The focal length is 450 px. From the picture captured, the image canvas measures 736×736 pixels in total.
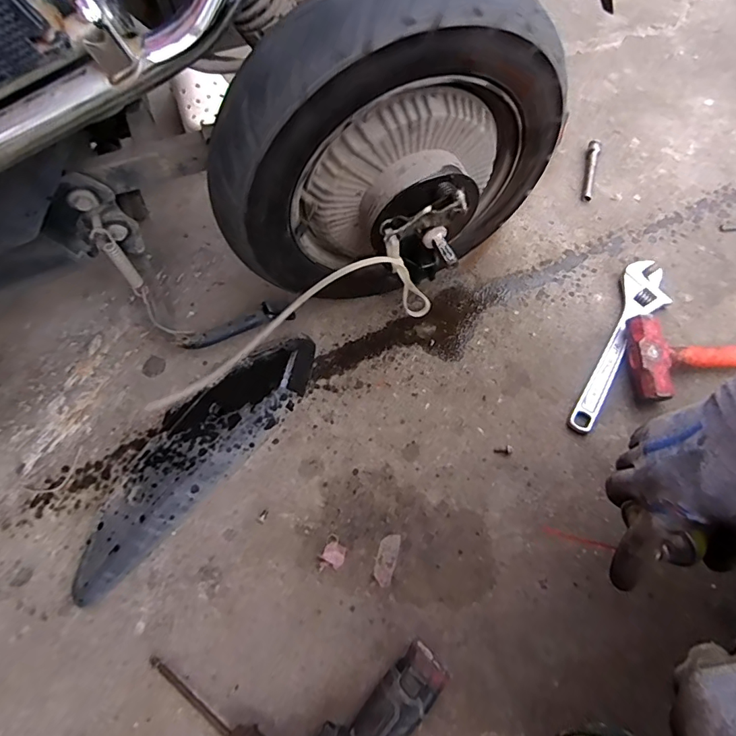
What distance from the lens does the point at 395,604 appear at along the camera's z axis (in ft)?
1.761

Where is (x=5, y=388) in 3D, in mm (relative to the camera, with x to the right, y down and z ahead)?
(-506, 24, 691)

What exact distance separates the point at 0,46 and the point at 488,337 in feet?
1.830

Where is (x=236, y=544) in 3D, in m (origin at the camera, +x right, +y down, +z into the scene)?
(-0.153, 0.208, 0.581)

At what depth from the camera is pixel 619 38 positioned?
834 mm

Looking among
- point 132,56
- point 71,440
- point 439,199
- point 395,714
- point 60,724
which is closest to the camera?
point 132,56

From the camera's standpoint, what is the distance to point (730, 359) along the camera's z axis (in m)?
0.550

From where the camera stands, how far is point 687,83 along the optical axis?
0.770 m

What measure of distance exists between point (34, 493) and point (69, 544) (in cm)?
8.7

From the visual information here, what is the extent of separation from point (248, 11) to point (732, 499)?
536 mm

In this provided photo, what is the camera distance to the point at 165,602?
1.863 feet

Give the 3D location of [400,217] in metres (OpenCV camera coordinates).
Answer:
(0.033, -0.146, 0.423)

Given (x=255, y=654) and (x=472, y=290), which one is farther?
(x=472, y=290)

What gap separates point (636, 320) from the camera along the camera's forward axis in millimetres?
573

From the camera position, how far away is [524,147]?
1.541 feet

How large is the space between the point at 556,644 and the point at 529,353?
13.47 inches

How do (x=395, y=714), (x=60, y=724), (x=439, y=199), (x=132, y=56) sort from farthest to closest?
(x=60, y=724), (x=395, y=714), (x=439, y=199), (x=132, y=56)

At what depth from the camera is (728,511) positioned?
28.7cm

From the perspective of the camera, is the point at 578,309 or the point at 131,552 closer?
the point at 131,552

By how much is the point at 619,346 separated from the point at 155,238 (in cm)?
73.6

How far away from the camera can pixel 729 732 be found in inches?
6.00

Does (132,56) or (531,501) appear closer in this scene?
(132,56)

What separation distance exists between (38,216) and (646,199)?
805 millimetres
